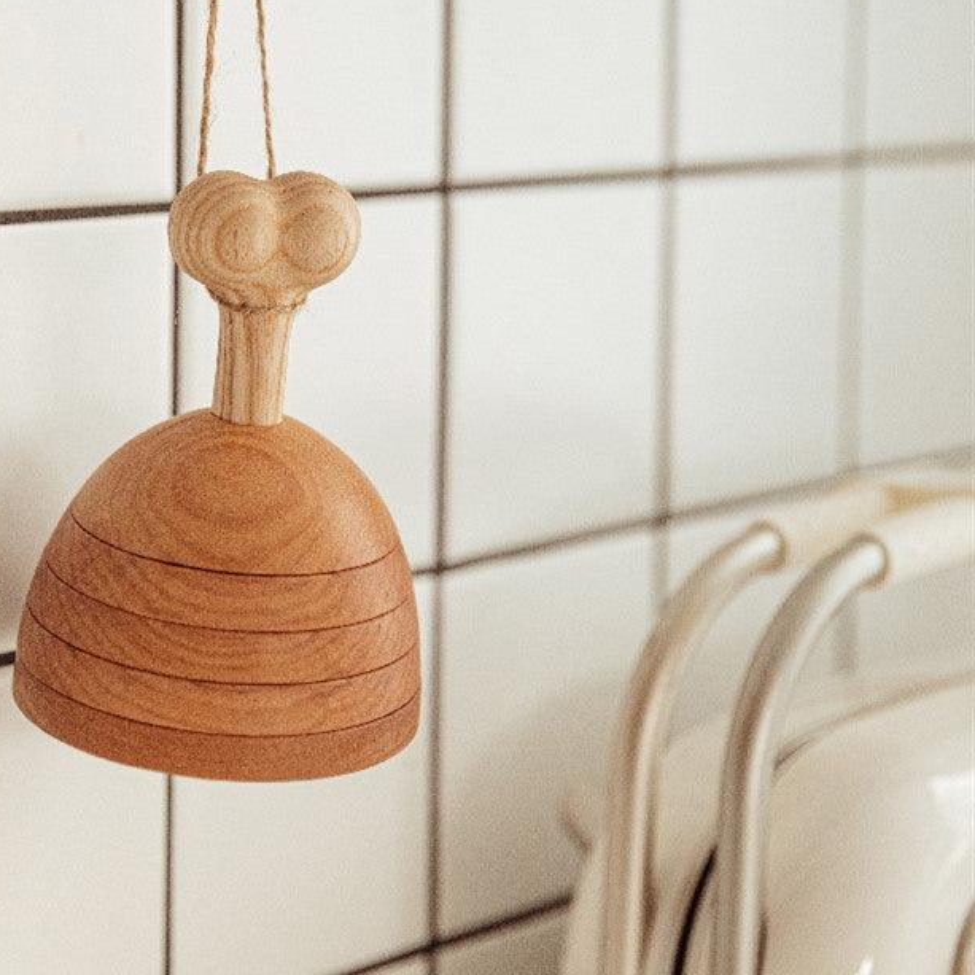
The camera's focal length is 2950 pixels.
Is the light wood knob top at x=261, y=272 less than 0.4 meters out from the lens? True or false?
false

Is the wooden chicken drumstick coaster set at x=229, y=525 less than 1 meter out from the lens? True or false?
true

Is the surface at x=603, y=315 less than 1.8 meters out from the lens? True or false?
true

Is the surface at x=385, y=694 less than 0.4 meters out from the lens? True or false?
false

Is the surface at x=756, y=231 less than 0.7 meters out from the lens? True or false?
false

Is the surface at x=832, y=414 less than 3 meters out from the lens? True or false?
true

